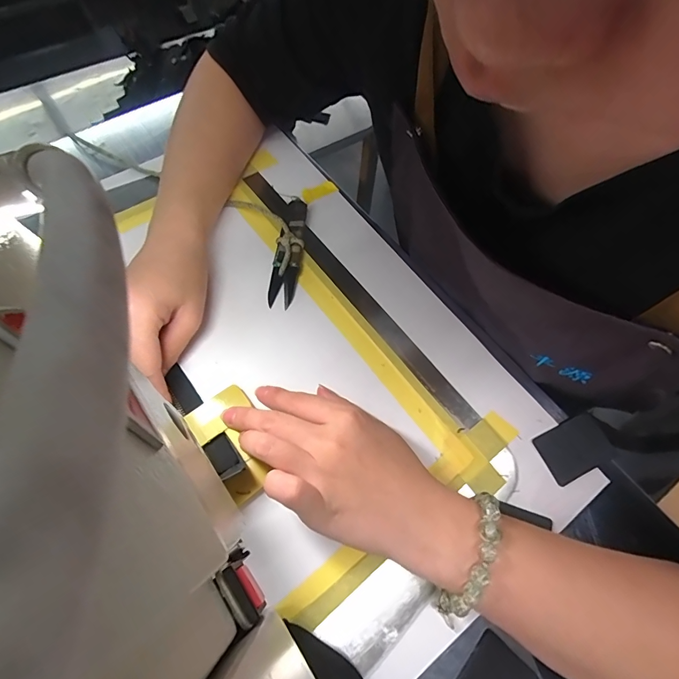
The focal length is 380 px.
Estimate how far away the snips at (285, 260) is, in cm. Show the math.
Endpoints: (302, 200), (285, 308)
True size ≈ 9.6 cm
Size in pixels = √((302 - 285)² + (308 - 200)²) = 109 px
Distance from the camera = focal length · true size / size in pixels = 380 · 9.6 / 109 = 33.5 cm
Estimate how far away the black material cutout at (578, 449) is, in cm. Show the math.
Endpoints: (545, 463), (607, 428)
True size ≈ 5.1 cm
Size in pixels = √((607 - 545)² + (463 - 428)²) = 71 px
Distance from the camera = focal length · true size / size in pixels = 380 · 5.1 / 71 = 27.3 cm
